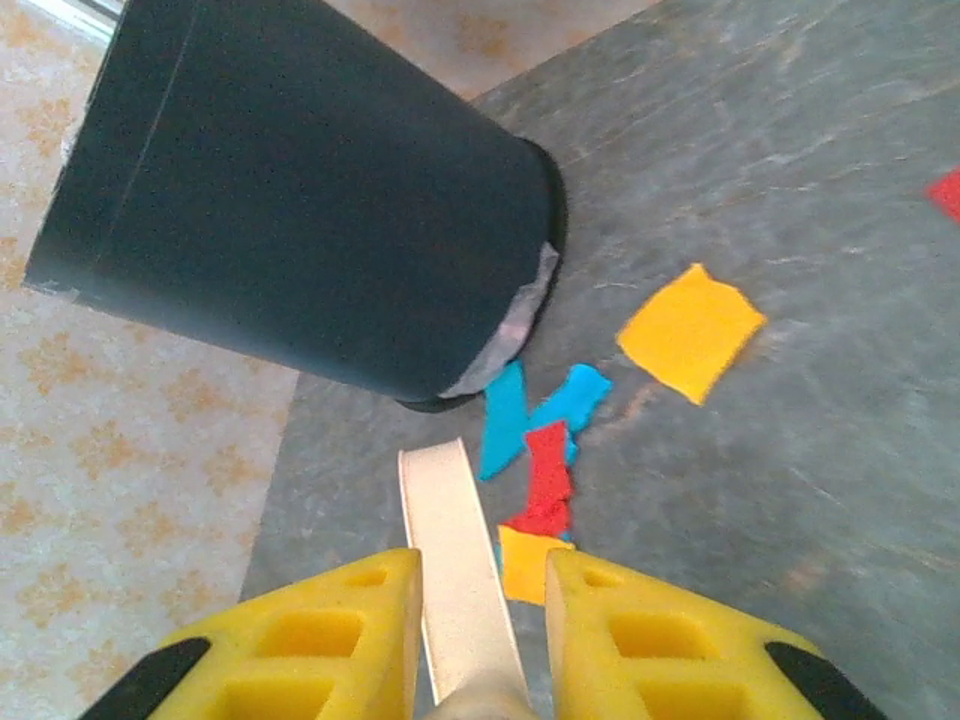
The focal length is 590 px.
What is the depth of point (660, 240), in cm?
33.6
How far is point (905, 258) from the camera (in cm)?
23.9
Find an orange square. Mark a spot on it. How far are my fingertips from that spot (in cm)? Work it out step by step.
Where the fingertips would meet: at (488, 575), depth ≈ 9.3 cm
Orange square: at (690, 332), depth ≈ 30.2 cm
Ahead = object depth − fingertip depth = 30.2 − 9.3 = 20.9 cm
Right of the fingertips ≈ 10.5 cm
Down from the fingertips ≈ -4.7 cm
Straight-line distance = √(ahead² + right² + down²) = √(20.9² + 10.5² + (-4.7)²) = 23.9 cm
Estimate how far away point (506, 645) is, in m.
0.145
